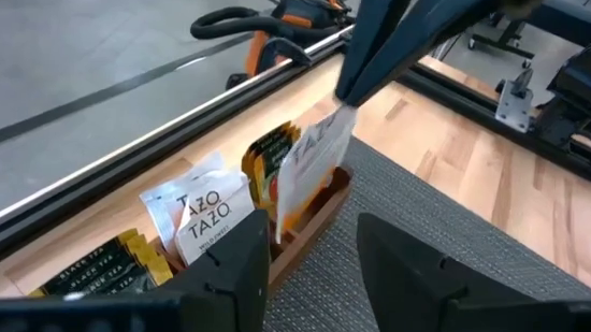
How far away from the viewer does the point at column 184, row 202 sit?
Approx. 0.228 metres.
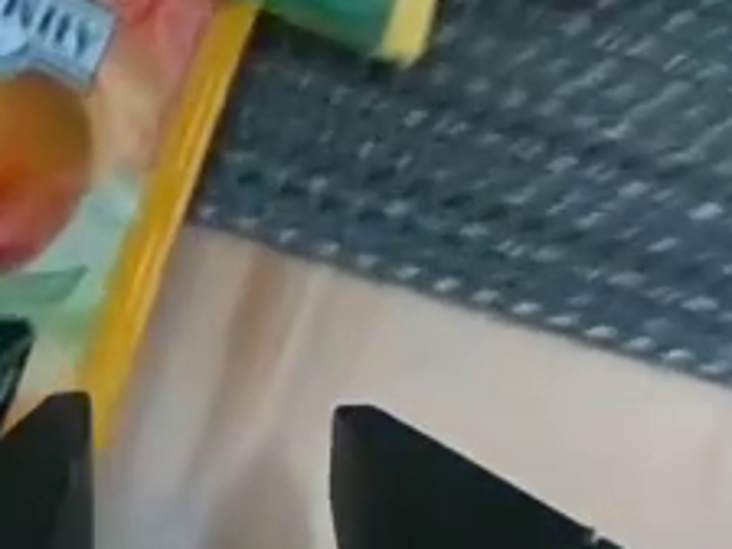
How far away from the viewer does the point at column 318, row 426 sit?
Approx. 0.124 metres.
